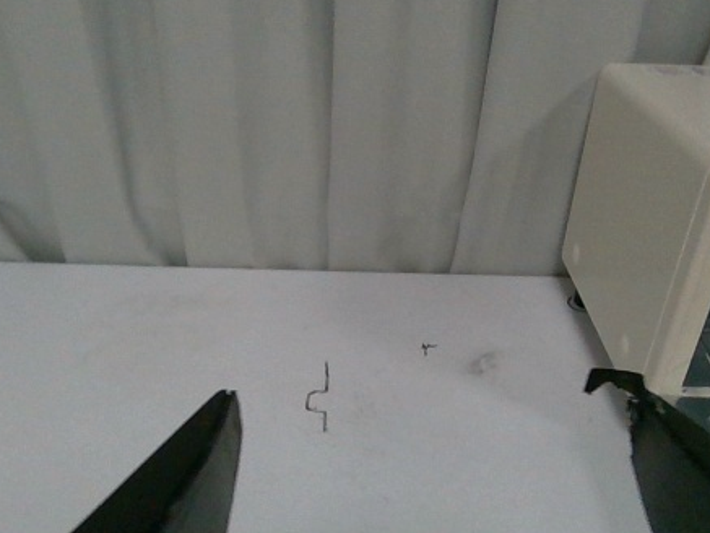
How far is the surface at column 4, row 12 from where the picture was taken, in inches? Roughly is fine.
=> Roughly 18 inches.
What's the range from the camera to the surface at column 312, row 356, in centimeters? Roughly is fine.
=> About 51 centimeters.
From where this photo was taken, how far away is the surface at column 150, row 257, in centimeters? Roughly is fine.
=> 60 centimeters or so.
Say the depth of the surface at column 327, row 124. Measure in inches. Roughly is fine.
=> Roughly 20 inches.
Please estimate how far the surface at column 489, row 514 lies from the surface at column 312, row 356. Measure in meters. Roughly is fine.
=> The distance is about 0.18 meters.
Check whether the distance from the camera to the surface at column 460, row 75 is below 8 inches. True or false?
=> False
